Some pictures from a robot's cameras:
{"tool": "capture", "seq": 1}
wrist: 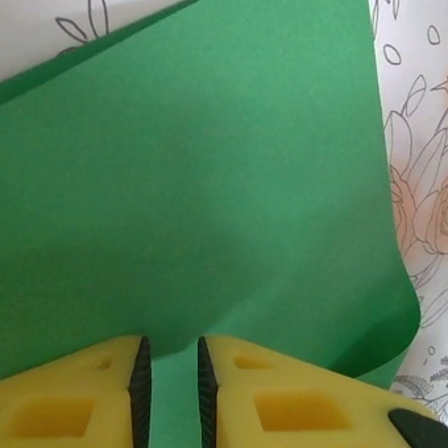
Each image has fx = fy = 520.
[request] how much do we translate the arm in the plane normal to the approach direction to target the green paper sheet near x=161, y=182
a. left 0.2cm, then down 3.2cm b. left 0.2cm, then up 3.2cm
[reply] b
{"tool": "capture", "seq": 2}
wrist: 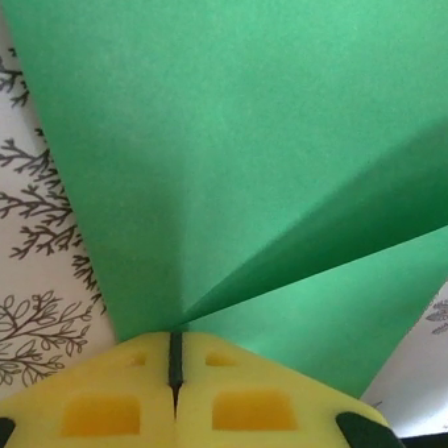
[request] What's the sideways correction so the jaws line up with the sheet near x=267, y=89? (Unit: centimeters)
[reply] right 1.5cm
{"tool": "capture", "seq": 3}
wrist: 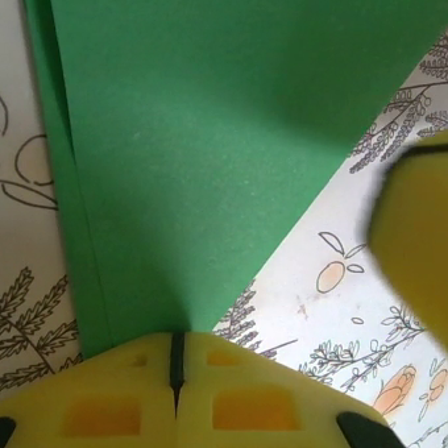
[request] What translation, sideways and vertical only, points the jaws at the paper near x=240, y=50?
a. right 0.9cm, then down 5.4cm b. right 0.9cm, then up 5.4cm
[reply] b
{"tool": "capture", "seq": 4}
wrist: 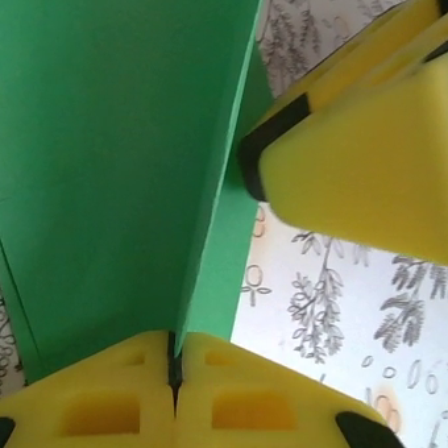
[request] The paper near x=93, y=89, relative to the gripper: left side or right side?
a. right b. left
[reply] b
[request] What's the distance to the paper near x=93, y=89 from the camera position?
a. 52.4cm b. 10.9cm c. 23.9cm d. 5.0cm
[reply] b
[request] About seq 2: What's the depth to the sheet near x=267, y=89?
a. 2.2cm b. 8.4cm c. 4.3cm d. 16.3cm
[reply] b
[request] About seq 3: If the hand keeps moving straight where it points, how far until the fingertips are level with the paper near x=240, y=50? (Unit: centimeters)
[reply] 0.8cm
